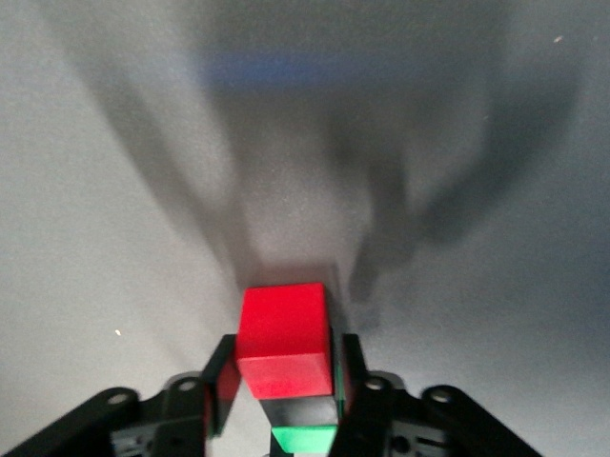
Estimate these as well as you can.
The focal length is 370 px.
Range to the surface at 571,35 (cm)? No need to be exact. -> 10cm
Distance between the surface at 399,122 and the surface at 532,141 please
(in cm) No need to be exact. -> 4cm
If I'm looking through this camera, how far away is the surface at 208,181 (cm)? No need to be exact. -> 13cm
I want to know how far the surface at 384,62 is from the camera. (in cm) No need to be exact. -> 10cm
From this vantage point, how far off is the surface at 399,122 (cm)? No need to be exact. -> 11cm
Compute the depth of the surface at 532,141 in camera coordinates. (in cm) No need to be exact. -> 12cm
